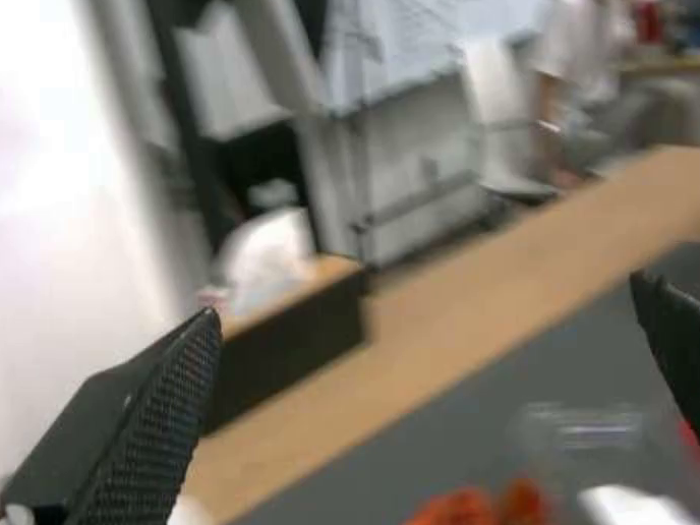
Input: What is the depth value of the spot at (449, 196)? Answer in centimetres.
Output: In camera coordinates, the spot at (449, 196) has a depth of 307.0 centimetres.
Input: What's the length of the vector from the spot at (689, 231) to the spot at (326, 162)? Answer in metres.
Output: The real-world distance between the spot at (689, 231) and the spot at (326, 162) is approximately 2.266 metres.
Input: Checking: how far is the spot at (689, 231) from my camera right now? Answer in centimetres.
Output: The spot at (689, 231) sits 57.8 centimetres from the camera.
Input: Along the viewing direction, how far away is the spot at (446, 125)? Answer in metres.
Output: Measured from the camera, the spot at (446, 125) is 2.962 metres away.
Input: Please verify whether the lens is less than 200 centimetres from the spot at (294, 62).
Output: Yep
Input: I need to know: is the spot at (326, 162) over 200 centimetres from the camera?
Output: Yep
